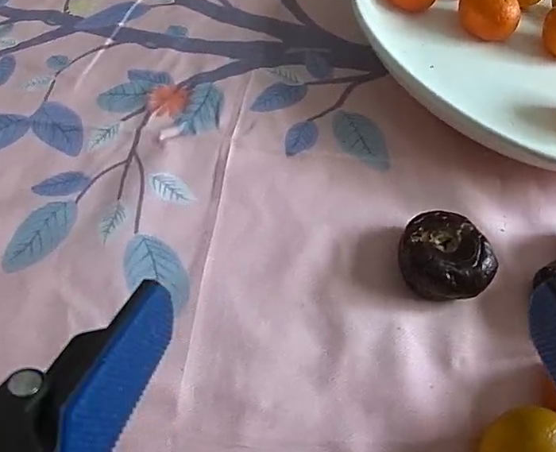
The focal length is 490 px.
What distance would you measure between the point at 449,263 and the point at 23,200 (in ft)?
0.685

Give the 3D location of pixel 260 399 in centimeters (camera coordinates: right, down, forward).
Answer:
(-0.8, 6.9, 18.6)

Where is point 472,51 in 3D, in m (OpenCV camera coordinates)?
(0.130, -0.116, 0.294)

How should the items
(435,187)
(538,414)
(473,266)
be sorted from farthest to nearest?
(435,187) → (473,266) → (538,414)

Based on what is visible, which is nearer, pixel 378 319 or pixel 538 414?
pixel 538 414

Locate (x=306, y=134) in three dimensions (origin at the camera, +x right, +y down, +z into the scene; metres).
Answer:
(0.015, -0.049, 0.258)

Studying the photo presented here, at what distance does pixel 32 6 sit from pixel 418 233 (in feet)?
1.089

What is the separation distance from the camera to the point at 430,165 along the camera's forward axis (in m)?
0.248

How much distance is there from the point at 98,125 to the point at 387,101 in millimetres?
167

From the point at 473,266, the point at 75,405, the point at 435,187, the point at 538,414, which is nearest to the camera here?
the point at 75,405

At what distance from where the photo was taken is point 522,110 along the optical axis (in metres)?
0.266

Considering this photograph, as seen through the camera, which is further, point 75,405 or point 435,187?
point 435,187

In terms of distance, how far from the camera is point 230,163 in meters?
0.246

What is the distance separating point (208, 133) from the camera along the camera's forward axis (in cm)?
25.6

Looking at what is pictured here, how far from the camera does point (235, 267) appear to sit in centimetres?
21.6

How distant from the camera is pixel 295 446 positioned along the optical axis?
0.176 m

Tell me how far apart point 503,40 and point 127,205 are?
0.872 feet

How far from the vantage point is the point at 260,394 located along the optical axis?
18.7 centimetres

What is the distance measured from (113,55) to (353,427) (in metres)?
0.256

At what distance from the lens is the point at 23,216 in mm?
224

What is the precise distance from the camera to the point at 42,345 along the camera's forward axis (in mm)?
191

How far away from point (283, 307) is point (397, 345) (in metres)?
0.051

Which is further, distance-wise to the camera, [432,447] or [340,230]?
[340,230]
